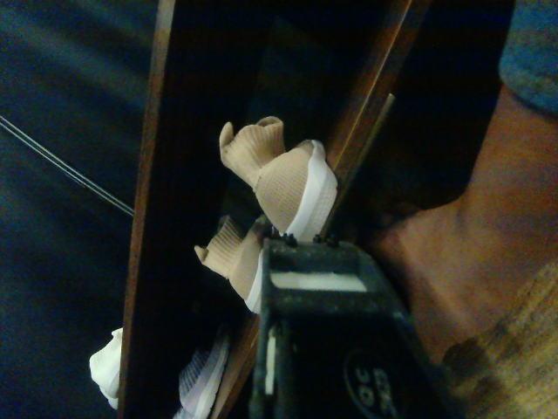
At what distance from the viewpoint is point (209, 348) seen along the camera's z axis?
35.0cm
